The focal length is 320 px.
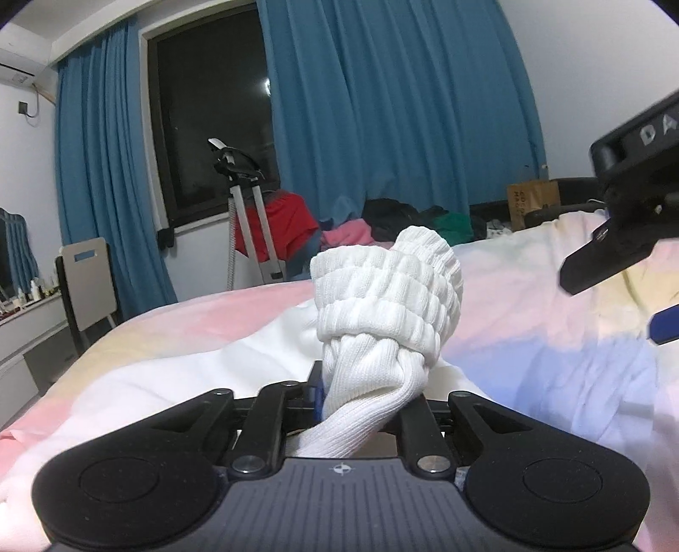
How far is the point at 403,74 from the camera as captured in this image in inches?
56.90

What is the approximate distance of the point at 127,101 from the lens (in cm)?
131.2

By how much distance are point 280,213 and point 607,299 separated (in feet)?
4.07

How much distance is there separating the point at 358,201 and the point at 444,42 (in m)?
1.17

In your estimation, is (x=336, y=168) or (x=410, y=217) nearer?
(x=410, y=217)

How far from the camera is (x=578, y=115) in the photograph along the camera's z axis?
1.18 metres

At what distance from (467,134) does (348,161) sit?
0.72 m

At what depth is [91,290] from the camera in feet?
3.53

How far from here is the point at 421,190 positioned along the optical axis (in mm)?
1663

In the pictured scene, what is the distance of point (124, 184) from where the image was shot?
145.0cm

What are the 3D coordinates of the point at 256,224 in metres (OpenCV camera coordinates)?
(-0.379, -0.311, 1.339)

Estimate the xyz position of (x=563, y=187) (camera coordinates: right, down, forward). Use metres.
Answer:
(1.222, -0.594, 1.353)

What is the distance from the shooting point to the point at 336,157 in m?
1.57

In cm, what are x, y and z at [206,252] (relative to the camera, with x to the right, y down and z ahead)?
(-78.8, -24.8, 170.5)

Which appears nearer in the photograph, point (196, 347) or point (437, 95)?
point (196, 347)

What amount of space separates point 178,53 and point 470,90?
1900 millimetres

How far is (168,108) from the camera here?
61.08 inches

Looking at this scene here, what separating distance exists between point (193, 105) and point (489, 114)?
1.82 metres

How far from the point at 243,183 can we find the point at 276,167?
0.55 m

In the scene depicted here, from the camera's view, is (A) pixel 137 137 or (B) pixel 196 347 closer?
(B) pixel 196 347

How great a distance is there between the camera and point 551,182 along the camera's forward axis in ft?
4.34
